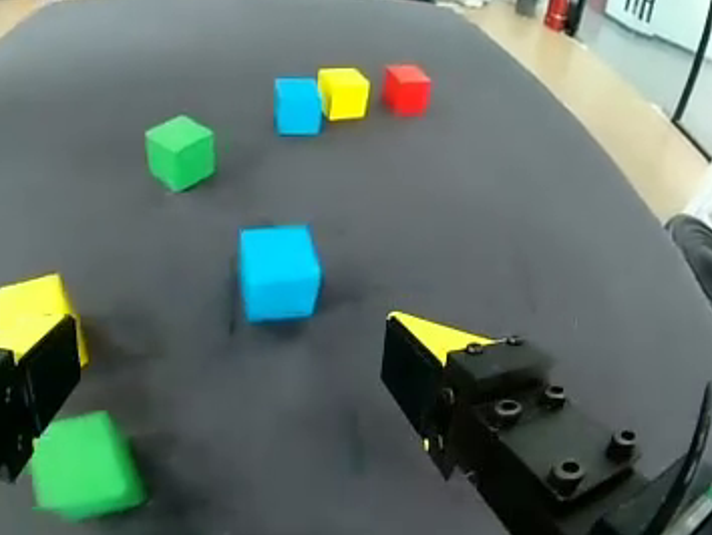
Of pixel (282, 354) and pixel (326, 117), the more remote from the camera is pixel (326, 117).
The camera's distance to pixel (222, 493) comes out to 14 centimetres.
Seen from the camera, the lone blue cube at (278, 272) lies at a depth of 17 centimetres.
Checking pixel (278, 280) against pixel (224, 188), the farther from the camera turns out to be pixel (224, 188).
